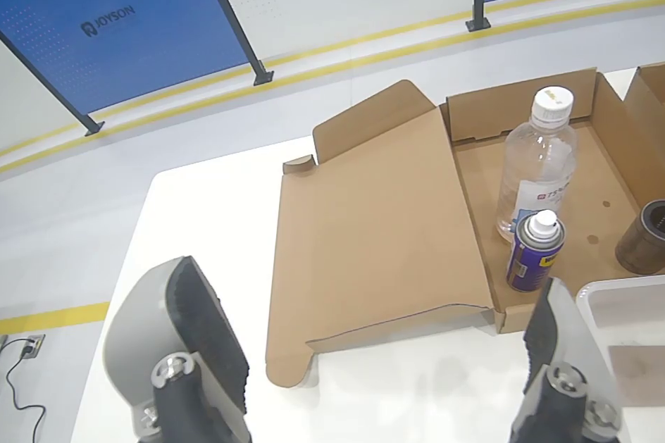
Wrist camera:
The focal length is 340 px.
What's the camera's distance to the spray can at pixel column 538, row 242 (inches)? 11.8 in
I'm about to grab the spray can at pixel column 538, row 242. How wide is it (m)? 0.039 m
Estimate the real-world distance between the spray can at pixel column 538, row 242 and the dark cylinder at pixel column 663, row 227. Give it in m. 0.149 m
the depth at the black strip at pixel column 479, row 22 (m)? 2.081 m
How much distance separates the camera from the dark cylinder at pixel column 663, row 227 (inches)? 12.9 in
